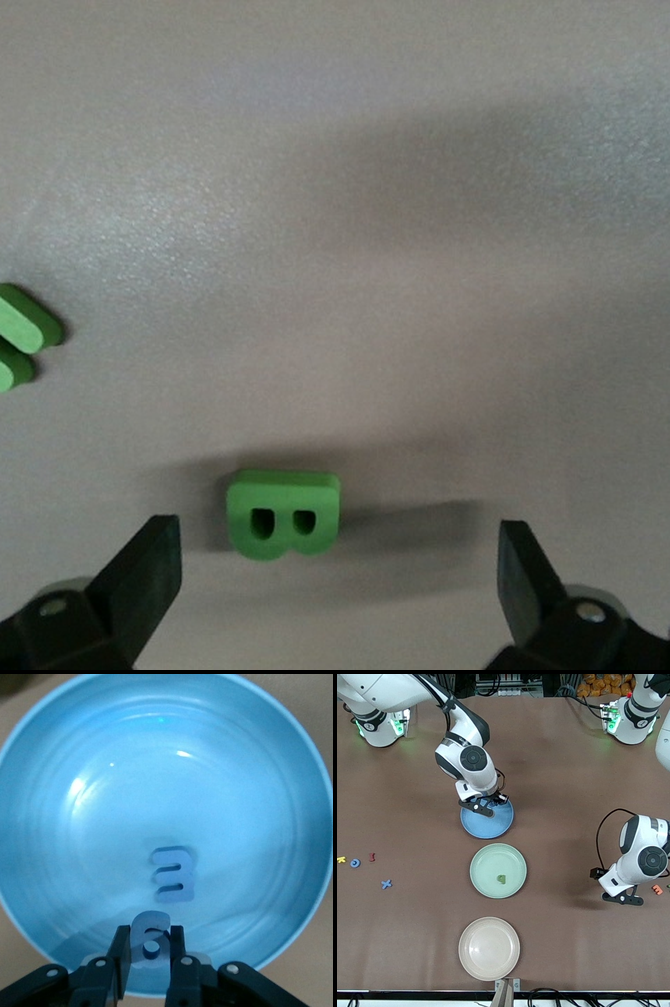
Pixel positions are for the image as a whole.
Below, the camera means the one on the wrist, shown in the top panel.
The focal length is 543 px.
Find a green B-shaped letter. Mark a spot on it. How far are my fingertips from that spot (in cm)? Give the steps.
Where the fingertips would meet: at (340, 545), depth ~ 16.4 cm
Green B-shaped letter: at (282, 511), depth ~ 14.7 cm
Forward = object depth - fingertip depth = 14.7 - 16.4 = -1.7 cm
Right of the fingertips ~ -1.5 cm
Down from the fingertips ~ -1.6 cm
Total distance = sqrt(forward**2 + right**2 + down**2) = sqrt((-1.7)**2 + (-1.5)**2 + (-1.6)**2) = 2.8 cm
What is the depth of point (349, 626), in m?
0.166
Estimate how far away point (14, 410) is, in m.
0.151
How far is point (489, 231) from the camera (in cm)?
13.8
